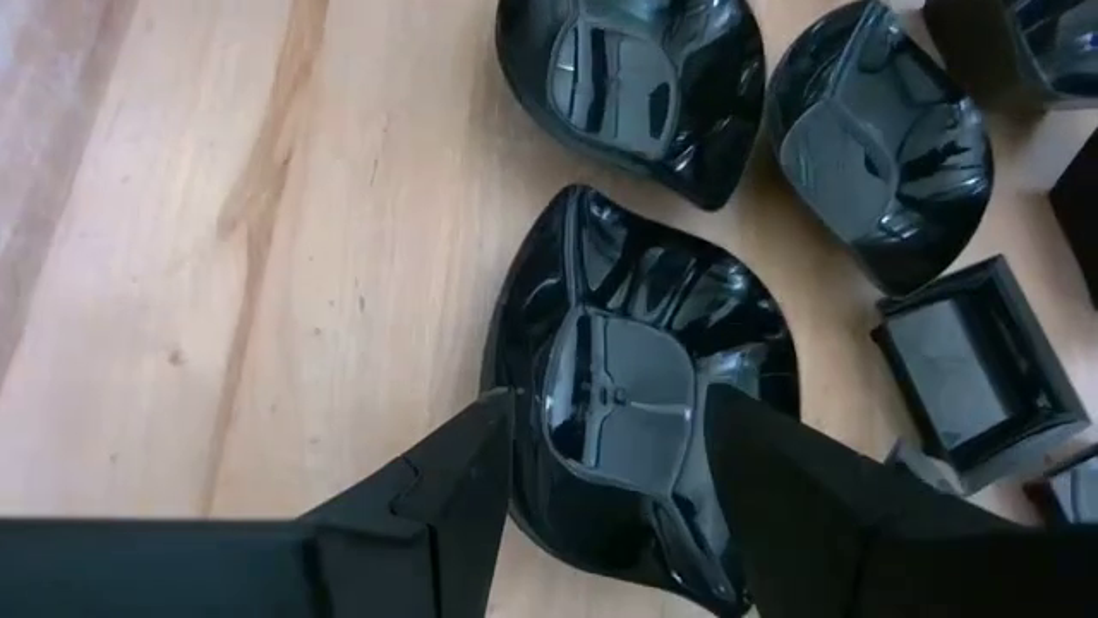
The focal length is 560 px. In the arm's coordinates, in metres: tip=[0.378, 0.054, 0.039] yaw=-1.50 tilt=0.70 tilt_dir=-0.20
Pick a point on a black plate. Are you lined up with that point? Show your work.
Black plate: pixel (639, 323)
Where the gripper would land if lowered straight down: (583, 415)
Offset right in the picture: about 0.015 m
Offset up in the picture: about 0.022 m
Picture right, in the arm's axes = (cos(yaw), sin(yaw)) = (cos(-1.50), sin(-1.50)) = (0.071, -0.997)
Picture up, in the arm's axes = (-sin(yaw), cos(yaw)) = (0.997, 0.071)
Move = offset right * picture right + offset up * picture up = 0.015 * (0.071, -0.997) + 0.022 * (0.997, 0.071) = (0.023, -0.013) m
New position = tip + move = (0.378, 0.054) + (0.023, -0.013) = (0.401, 0.041) m
Length of the move = sqrt(0.023^2 + (-0.013)^2) = 0.026 m
Lined up (within 0.02 m)? 0.026 >= 0.02, so no
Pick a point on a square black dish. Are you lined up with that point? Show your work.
Square black dish: pixel (989, 393)
Where the gripper would land if lowered straight down: (583, 415)
Offset right in the picture: about 0.143 m
Offset up in the picture: about 0.014 m
Picture right, in the arm's axes = (cos(yaw), sin(yaw)) = (cos(-1.50), sin(-1.50)) = (0.071, -0.997)
Picture up, in the arm's axes = (-sin(yaw), cos(yaw)) = (0.997, 0.071)
Move = offset right * picture right + offset up * picture up = 0.143 * (0.071, -0.997) + 0.014 * (0.997, 0.071) = (0.024, -0.142) m
New position = tip + move = (0.378, 0.054) + (0.024, -0.142) = (0.402, -0.088) m
Length of the move = sqrt(0.024^2 + (-0.142)^2) = 0.144 m
Lined up (within 0.02 m)? 0.144 >= 0.02, so no
